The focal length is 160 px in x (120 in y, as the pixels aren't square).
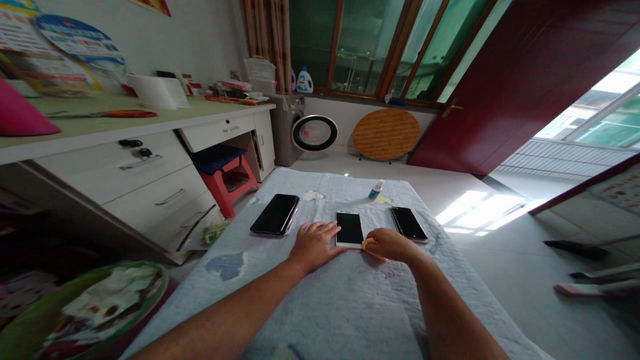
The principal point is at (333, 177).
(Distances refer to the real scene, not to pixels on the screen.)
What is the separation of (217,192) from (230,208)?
0.584 feet

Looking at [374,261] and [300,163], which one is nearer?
[374,261]

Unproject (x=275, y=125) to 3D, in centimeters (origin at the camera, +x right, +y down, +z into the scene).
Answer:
(-51.1, -60.5, 136.8)

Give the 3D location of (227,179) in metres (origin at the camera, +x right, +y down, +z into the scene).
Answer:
(-0.931, 0.024, 1.360)

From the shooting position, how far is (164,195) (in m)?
0.557

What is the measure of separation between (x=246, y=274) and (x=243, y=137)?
0.949 metres

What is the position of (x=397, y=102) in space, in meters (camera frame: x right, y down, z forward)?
(0.734, -1.141, 1.783)

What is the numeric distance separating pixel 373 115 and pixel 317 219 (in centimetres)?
180.9

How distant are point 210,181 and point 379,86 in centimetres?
203.1

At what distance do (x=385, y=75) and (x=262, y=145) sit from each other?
1664 mm

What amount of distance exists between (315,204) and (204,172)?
62.2 cm

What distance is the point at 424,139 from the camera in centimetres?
197.5

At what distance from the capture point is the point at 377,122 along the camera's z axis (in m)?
1.827

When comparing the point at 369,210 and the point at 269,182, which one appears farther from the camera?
the point at 269,182

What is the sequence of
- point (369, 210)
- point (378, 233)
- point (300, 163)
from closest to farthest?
point (378, 233)
point (369, 210)
point (300, 163)

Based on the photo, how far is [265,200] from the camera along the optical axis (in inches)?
19.35

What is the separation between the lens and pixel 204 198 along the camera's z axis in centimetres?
75.3

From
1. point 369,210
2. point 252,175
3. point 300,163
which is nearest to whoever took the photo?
point 369,210

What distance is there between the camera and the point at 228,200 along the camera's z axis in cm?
93.7

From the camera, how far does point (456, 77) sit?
1583mm

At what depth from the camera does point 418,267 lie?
0.854ft

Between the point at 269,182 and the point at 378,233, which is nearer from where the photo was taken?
the point at 378,233

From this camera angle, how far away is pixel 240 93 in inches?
36.50
